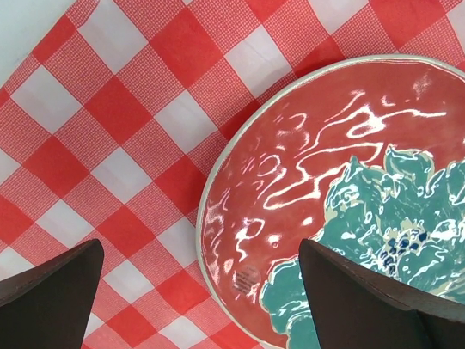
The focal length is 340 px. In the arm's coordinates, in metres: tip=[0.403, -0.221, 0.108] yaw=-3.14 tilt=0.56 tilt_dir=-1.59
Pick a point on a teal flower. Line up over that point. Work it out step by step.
Teal flower: at (400, 219)
Where the gripper would land: (199, 201)
Offset right in the image ≈ 0.142 m
Offset up in the image ≈ -0.020 m
Image right, in the arm's axes = (cos(yaw), sin(yaw)) = (cos(-3.14), sin(-3.14)) = (-1.000, -0.002)
Image up, in the arm's axes = (-sin(yaw), cos(yaw)) = (0.002, -1.000)
Move = offset right · image right + offset up · image up = 0.142 · (-1.000, -0.002) + (-0.020) · (0.002, -1.000) = (-0.142, 0.020) m
Goal = tip + move = (0.403, -0.221) + (-0.142, 0.020) = (0.261, -0.201) m
Length of the move = √((-0.142)² + 0.020²) = 0.143 m
Lined up before the move (within 0.02 m)? 0.143 ≥ 0.02, so no
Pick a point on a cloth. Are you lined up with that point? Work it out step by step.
Cloth: at (99, 143)
Where the gripper would land: (199, 201)
Offset right in the image ≈ -0.065 m
Offset up in the image ≈ 0.034 m
Image right, in the arm's axes = (cos(yaw), sin(yaw)) = (cos(-3.14), sin(-3.14)) = (-1.000, -0.002)
Image up, in the arm's axes = (-sin(yaw), cos(yaw)) = (0.002, -1.000)
Move = offset right · image right + offset up · image up = -0.065 · (-1.000, -0.002) + 0.034 · (0.002, -1.000) = (0.065, -0.034) m
Goal = tip + move = (0.403, -0.221) + (0.065, -0.034) = (0.468, -0.255) m
Length of the move = √(0.065² + (-0.034)²) = 0.073 m
Lined up (within 0.02 m)? 0.073 ≥ 0.02, so no
